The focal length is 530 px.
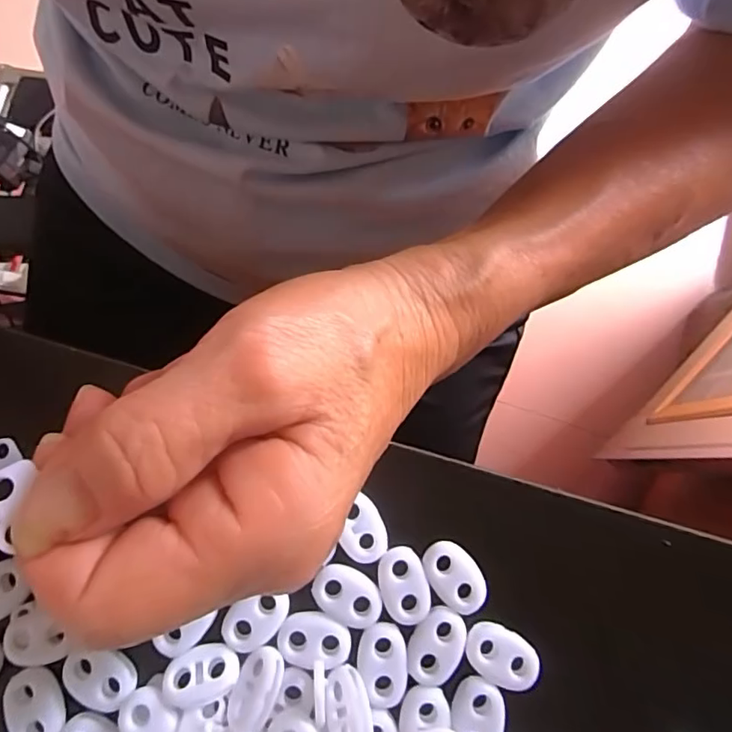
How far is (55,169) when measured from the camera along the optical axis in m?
0.361

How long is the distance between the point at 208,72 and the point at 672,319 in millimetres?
1065

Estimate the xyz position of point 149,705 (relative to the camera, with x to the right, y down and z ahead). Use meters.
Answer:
(-0.064, 0.099, 0.162)

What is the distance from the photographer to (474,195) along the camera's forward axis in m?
0.269

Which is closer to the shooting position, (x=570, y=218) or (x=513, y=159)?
(x=570, y=218)

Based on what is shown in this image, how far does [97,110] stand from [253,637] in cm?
24.2

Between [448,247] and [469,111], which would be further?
[469,111]

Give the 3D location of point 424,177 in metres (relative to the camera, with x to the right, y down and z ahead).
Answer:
(0.029, -0.095, 0.259)

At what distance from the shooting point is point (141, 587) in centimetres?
10.6

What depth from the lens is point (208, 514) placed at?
10.9cm

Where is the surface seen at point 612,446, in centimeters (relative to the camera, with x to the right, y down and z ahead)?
(37.7, 11.9, 84.4)

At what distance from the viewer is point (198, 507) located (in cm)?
11.1

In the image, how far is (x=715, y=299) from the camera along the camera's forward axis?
990 mm

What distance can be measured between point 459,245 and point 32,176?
70.8cm

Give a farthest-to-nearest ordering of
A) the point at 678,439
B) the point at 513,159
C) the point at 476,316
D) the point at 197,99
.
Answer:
1. the point at 678,439
2. the point at 513,159
3. the point at 197,99
4. the point at 476,316

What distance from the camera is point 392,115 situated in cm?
23.0

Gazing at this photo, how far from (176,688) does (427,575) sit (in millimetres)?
82

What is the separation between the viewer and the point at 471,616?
17.6 cm

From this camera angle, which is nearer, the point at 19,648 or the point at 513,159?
the point at 19,648

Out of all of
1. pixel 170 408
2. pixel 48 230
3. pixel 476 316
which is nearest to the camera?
pixel 170 408

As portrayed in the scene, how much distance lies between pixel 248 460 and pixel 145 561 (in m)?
0.027

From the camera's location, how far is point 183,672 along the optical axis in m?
0.166
